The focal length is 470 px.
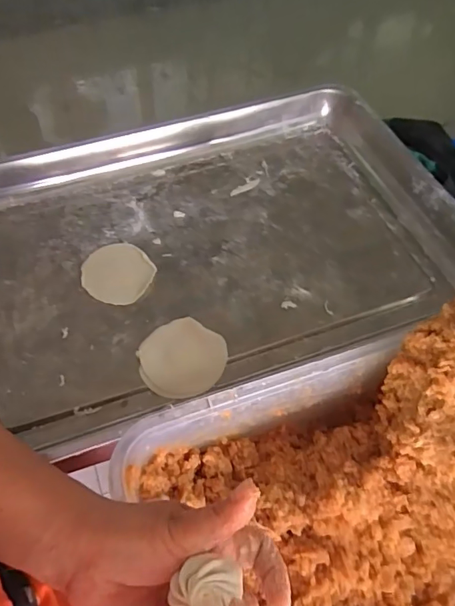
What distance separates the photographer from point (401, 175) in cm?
59.0

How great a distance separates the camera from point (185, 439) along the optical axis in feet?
1.31

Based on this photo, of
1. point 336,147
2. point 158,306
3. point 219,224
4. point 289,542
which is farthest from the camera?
point 336,147

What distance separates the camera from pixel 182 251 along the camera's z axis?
0.55 metres

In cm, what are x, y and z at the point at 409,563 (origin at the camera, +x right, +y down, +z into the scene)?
(15.5, 22.2, 41.1)

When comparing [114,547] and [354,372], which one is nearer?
[114,547]

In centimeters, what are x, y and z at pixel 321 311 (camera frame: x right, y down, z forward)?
(10.0, 0.8, 51.0)

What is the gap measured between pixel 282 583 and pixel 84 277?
369mm

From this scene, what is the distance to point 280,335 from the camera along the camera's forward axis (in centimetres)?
48.9

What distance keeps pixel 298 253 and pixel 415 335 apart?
21.8 centimetres

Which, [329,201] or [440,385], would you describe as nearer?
[440,385]

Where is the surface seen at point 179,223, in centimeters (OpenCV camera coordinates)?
(-6.0, -10.0, 57.2)

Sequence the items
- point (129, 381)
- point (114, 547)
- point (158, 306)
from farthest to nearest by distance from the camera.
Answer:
point (158, 306)
point (129, 381)
point (114, 547)

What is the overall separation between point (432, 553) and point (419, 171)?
41.1 cm

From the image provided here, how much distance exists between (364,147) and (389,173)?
58 mm

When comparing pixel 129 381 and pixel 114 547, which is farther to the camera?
pixel 129 381

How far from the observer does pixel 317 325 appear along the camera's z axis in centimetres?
49.6

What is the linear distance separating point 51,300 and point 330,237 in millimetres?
333

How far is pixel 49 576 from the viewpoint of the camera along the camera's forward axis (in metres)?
0.26

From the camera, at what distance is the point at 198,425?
15.13 inches

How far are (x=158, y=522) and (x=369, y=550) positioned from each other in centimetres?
22.5

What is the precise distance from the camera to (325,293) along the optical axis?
528mm

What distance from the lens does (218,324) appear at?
49.8 cm
